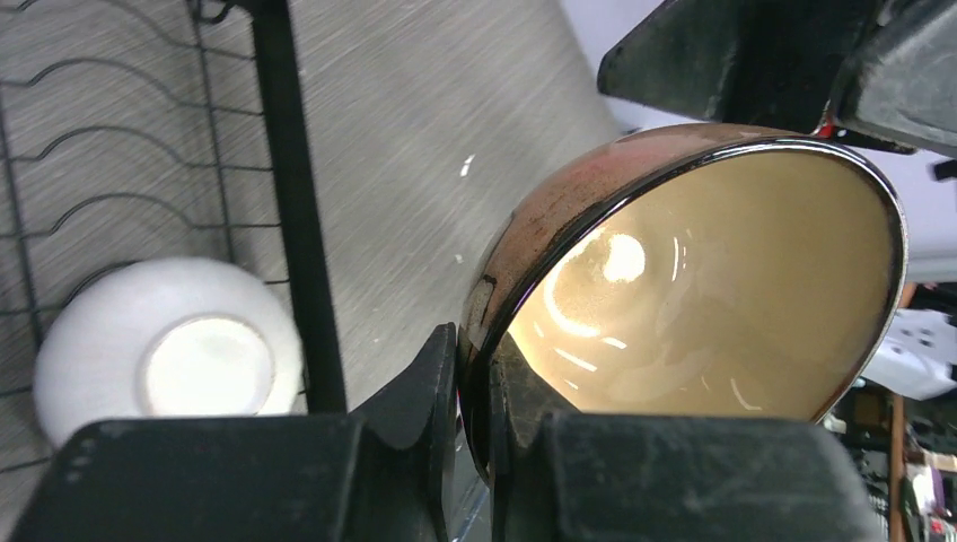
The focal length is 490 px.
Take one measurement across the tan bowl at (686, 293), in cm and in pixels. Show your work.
Physical size ~ 12.3 cm
Edges: (463, 321), (906, 246)
Apparent size = sqrt((906 - 463)**2 + (321 - 246)**2) = 449 px
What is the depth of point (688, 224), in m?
0.161
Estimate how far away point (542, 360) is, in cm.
16.8
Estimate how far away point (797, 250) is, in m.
0.149
